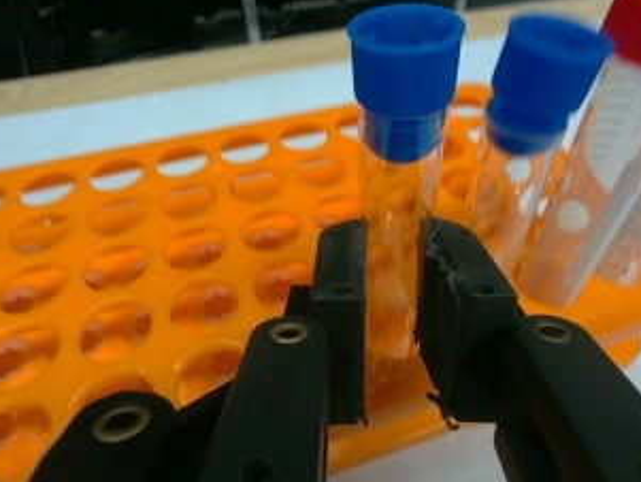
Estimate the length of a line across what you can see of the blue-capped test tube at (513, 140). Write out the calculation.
True span ≈ 3.7 cm
Endpoints: (475, 226), (568, 20)
Span in the image = √((568 - 475)² + (226 - 20)²) = 226 px
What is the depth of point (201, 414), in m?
0.068
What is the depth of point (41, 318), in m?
0.121
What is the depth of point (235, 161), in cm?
17.2
